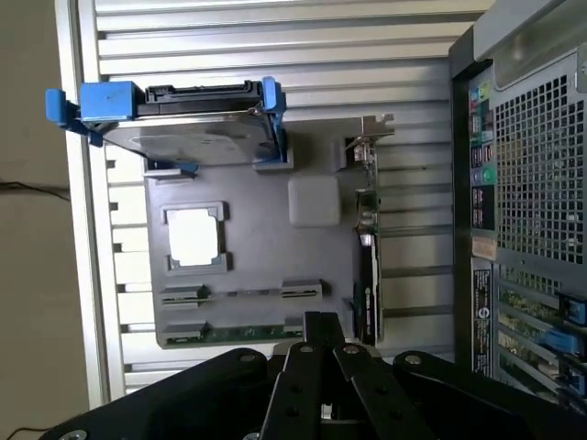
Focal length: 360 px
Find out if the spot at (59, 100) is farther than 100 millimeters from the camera yes
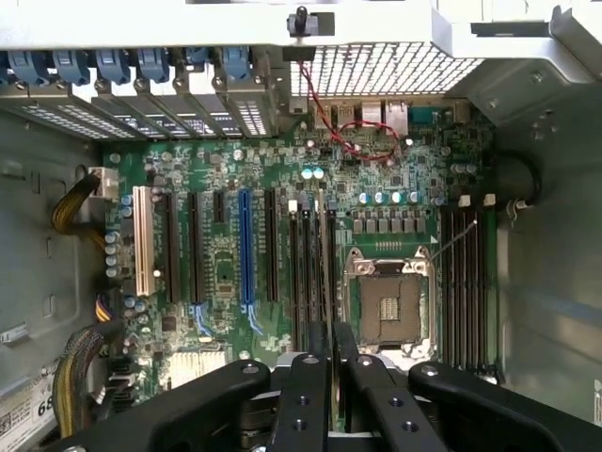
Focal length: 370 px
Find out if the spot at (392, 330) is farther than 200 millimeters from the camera yes
